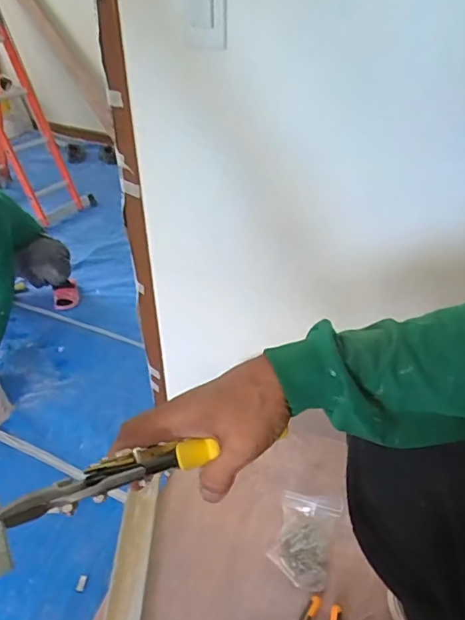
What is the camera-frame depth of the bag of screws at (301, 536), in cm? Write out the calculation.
Opposite edges: (322, 496), (300, 590)
True size across the view ~ 15.0 cm
Size in the image = sqrt((322 - 300)**2 + (590 - 496)**2) = 97 px
Focal length ~ 490 px
Depth = focal length * true size / size in the image = 490 * 15.0 / 97 = 75.8 cm
